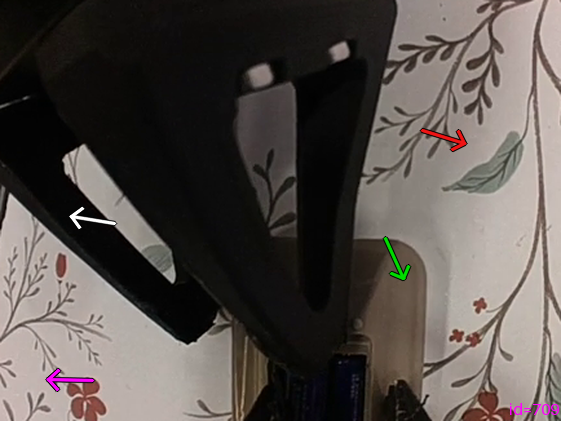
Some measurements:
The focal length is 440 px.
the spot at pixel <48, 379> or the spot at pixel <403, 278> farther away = The spot at pixel <48, 379>
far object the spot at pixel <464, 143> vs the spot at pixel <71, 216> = The spot at pixel <464, 143>
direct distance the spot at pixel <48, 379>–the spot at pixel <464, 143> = 16.5 centimeters
